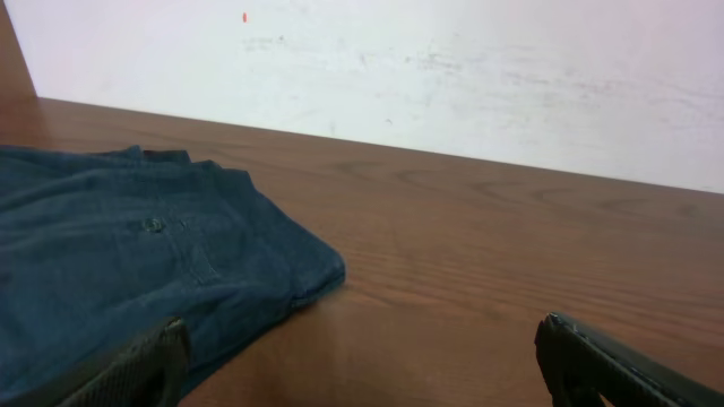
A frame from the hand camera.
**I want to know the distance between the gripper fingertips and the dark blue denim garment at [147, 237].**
21.5 cm

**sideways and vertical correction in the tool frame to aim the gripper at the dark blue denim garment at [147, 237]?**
left 14.9 cm; down 5.8 cm

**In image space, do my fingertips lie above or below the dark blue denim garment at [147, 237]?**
below

